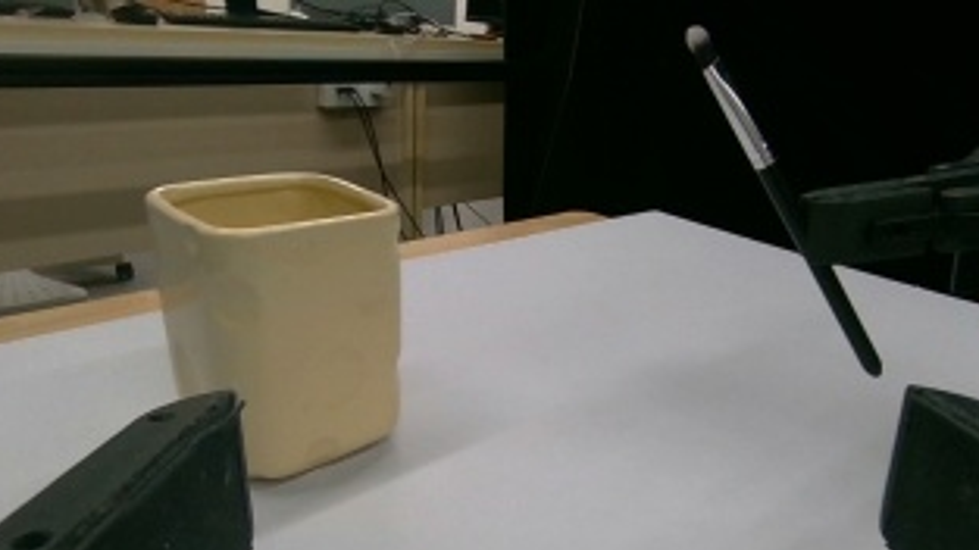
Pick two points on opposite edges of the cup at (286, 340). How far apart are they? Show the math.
Actual size ≈ 13.3 cm
Edges: (268, 176), (301, 471)
Size in the image = √((301 − 268)² + (471 − 176)²) = 297 px
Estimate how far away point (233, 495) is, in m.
0.087
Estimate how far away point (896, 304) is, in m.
0.523
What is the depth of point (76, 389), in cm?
34.9
